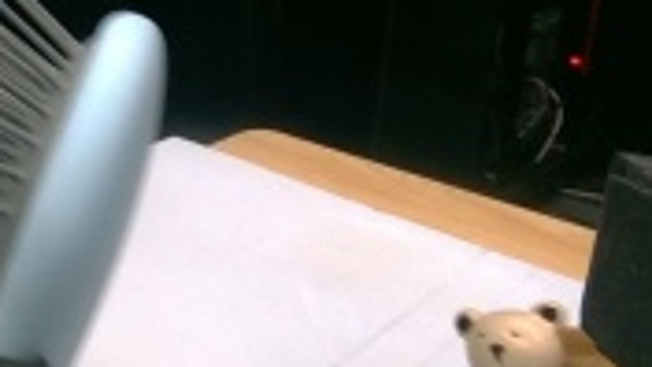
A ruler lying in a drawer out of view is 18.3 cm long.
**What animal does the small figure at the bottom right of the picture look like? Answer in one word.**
Bear

**Is the hairbrush @ x=75, y=183 farther from the camera than pixel x=324, y=179, or is it the other way around?**
pixel x=324, y=179

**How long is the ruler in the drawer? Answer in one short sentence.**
The ruler is 18.3 cm long.

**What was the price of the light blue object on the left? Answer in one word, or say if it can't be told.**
Unknown

**If I'm looking through this camera, how far away is pixel x=520, y=116? Give it in cm.**
roughly 198.8 centimeters

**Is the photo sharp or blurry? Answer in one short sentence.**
The photo is rather blurry, with soft edges and little fine detail.

